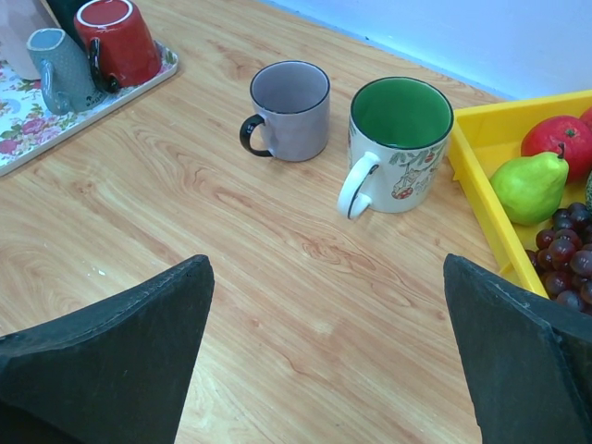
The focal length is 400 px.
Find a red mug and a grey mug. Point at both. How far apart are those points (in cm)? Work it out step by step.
Red mug: pixel (123, 55), depth ≈ 52.9 cm
Grey mug: pixel (68, 92), depth ≈ 51.0 cm
Difference across the image ≈ 8.2 cm
Depth difference = 52.9 - 51.0 = 1.9 cm
Distance = √(difference across the image² + depth difference²) = √(8.2² + 1.9²) = 8.4 cm
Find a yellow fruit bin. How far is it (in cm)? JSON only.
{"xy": [491, 129], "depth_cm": 48.1}
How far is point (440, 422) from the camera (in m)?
0.343
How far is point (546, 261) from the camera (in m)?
0.363
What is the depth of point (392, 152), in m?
0.367
